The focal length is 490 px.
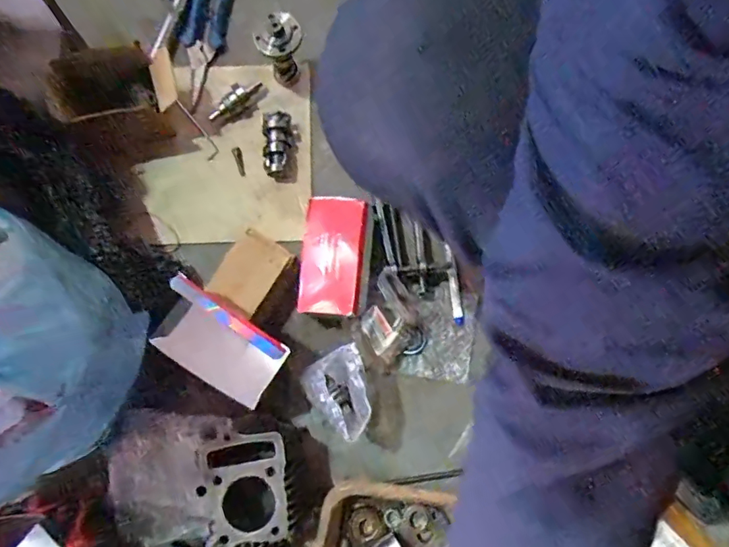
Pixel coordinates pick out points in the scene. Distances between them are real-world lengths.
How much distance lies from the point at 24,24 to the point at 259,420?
52.0 cm

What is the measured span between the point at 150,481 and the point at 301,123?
436 millimetres

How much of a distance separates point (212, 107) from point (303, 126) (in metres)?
0.113

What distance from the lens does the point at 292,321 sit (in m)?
0.568

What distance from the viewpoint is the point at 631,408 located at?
0.668 feet

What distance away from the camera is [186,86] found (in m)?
0.606

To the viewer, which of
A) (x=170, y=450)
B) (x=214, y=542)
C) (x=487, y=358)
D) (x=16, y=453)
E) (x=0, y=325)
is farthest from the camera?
(x=487, y=358)

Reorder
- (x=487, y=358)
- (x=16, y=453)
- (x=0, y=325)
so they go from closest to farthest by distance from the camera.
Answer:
(x=0, y=325) < (x=16, y=453) < (x=487, y=358)

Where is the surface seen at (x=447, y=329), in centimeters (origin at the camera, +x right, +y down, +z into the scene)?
(9.6, 6.4, 56.8)

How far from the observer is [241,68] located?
2.018ft

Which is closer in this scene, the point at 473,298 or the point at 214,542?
the point at 214,542

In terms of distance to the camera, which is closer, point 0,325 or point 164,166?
point 0,325

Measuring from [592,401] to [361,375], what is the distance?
282 millimetres

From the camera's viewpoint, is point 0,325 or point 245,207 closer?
point 0,325

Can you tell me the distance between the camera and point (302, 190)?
0.597 metres

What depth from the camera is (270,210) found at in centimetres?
59.4

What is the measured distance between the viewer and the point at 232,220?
58.5 cm

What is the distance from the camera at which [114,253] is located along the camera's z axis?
49.2 cm

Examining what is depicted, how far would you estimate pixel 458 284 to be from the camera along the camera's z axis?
1.850 ft

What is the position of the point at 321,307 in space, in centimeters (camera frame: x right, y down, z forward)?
(-4.5, 3.5, 50.2)

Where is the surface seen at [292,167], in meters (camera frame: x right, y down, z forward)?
(-0.088, -0.130, 0.595)

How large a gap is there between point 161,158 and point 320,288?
0.867ft

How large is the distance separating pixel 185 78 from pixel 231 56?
0.065 m
